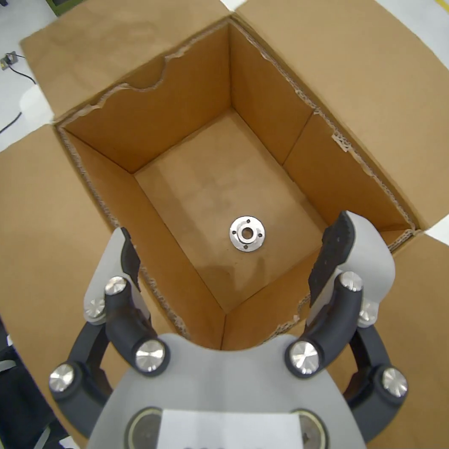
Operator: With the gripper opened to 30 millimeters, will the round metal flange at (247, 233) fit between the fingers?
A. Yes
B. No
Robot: B
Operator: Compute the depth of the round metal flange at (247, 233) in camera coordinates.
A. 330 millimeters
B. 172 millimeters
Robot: A
